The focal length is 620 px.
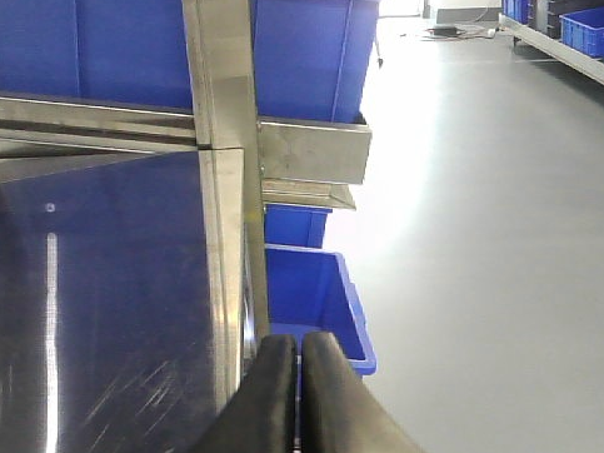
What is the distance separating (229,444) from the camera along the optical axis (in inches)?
3.11

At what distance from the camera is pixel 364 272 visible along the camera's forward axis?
190.8cm

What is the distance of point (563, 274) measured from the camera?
189.0 cm

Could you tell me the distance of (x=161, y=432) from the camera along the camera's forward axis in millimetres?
305

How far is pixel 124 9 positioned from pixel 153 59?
59 millimetres

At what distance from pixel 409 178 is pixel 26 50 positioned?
197.2 cm

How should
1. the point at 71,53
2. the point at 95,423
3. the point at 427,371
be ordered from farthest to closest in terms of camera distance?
1. the point at 427,371
2. the point at 71,53
3. the point at 95,423

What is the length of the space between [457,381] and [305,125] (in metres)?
0.987

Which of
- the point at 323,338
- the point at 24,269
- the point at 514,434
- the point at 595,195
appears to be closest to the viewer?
the point at 323,338

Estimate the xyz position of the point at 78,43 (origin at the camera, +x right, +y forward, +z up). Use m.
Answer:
(-0.246, 0.683, 0.202)

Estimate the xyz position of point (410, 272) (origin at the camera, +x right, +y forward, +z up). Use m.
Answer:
(0.335, 1.912, -0.141)

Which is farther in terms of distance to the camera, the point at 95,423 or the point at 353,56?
the point at 353,56

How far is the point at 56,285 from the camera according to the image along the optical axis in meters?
0.420

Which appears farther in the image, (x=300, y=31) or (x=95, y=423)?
(x=300, y=31)

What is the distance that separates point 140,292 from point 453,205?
1998 mm

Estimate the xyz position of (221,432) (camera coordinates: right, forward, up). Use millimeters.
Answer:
(-11, 82, -27)

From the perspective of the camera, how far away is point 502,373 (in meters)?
1.512

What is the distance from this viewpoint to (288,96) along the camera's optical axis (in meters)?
0.734

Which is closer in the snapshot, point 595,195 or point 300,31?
point 300,31

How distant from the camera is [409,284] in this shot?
1.852 meters

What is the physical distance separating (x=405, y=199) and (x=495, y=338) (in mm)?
827

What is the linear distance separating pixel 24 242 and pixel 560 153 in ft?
8.629

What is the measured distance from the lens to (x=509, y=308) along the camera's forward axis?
1.742m
